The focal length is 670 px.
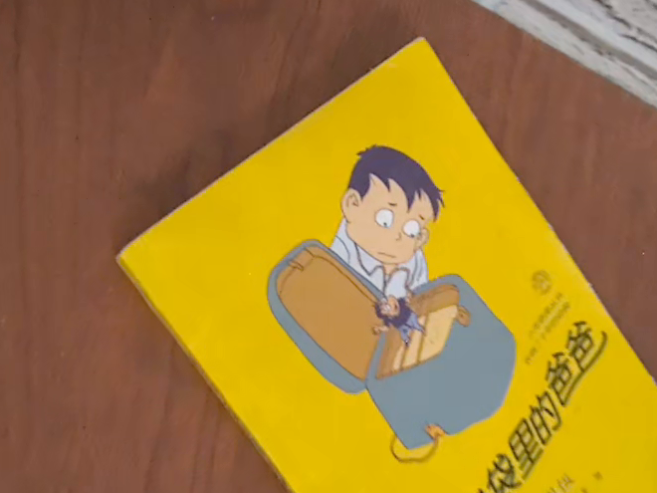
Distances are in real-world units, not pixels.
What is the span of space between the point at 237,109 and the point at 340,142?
42mm

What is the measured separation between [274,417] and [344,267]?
2.26 inches

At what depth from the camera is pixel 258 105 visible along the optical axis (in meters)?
0.266

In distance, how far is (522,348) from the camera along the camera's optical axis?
10.86 inches

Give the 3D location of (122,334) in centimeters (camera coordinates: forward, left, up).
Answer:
(23.7, 6.9, -2.8)

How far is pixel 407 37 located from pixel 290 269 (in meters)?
0.116

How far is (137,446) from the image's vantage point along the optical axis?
0.762 feet

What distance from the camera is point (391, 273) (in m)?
0.261

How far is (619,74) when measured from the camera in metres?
0.327

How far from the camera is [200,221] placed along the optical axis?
0.241 m

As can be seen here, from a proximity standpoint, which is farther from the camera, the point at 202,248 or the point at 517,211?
the point at 517,211

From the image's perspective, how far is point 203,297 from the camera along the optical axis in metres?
0.238

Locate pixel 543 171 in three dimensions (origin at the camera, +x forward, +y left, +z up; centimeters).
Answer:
(30.9, -10.2, 3.3)

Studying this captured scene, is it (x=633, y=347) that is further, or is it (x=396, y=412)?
(x=633, y=347)

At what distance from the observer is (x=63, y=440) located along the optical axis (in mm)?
226

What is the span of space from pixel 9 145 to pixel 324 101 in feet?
0.379

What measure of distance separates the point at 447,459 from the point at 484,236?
86mm

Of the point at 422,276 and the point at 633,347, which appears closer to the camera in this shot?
the point at 422,276

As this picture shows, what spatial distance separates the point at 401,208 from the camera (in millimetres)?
266

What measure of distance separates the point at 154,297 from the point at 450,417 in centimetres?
12.0

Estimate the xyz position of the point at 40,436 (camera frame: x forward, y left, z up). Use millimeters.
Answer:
(224, 91, -57)
